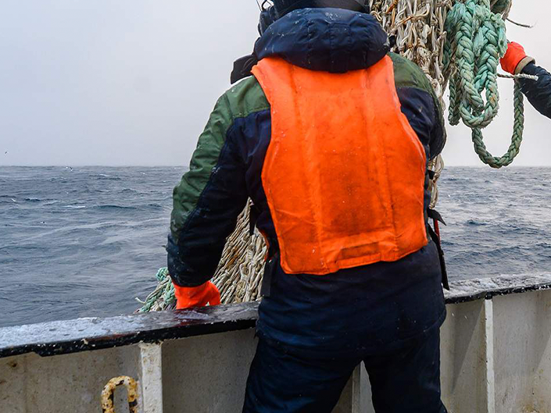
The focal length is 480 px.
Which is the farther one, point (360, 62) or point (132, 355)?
point (132, 355)

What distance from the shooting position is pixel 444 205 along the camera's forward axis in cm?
2331

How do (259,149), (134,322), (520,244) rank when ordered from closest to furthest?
(259,149)
(134,322)
(520,244)

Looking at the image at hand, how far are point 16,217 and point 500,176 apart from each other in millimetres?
56937

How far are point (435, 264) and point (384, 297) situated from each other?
0.75ft

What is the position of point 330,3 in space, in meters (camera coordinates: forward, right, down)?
(1.49, 0.17, -0.64)

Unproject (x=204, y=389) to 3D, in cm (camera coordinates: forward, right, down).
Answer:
(176, -25, 66)

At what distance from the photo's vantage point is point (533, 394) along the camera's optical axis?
269cm

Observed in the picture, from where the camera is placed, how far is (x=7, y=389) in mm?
1462

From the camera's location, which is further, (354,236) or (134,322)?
(134,322)

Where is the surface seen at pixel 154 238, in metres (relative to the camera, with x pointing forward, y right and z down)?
(13.51, -3.35, 0.88)

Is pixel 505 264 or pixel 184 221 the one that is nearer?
pixel 184 221

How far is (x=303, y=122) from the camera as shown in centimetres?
126

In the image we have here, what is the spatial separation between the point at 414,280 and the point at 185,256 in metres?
0.70

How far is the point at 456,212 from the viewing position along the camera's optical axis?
20.9 meters

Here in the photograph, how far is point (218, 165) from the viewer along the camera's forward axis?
1390 millimetres

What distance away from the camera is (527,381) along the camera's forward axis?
105 inches

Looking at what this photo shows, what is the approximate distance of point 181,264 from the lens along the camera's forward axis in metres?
1.56

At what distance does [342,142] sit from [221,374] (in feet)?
3.32

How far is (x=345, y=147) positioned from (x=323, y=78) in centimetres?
21

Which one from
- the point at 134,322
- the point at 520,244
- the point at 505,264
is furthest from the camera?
the point at 520,244

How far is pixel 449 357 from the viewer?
222 cm

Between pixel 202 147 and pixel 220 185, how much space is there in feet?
0.39
